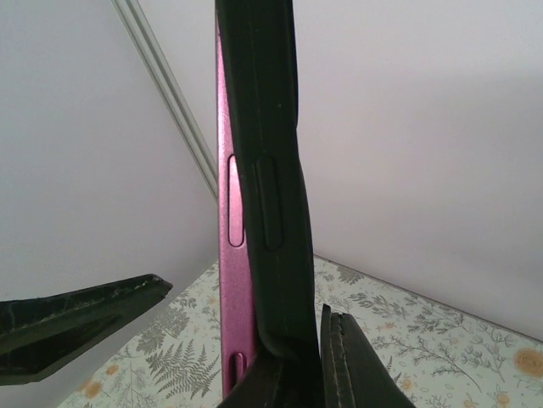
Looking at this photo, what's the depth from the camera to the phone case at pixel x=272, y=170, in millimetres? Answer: It's roughly 66 millimetres from the lens.
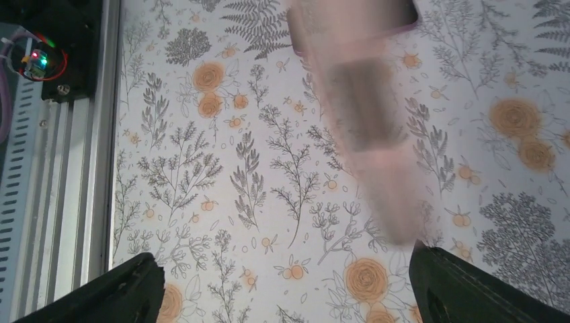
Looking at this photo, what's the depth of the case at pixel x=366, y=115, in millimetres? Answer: It's roughly 314 millimetres from the lens.
